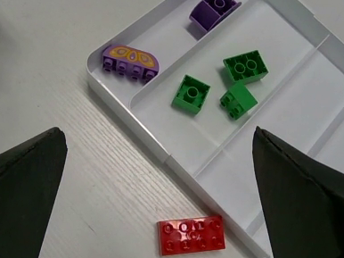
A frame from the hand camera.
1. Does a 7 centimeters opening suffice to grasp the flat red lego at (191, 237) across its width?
yes
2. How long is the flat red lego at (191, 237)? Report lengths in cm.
6.5
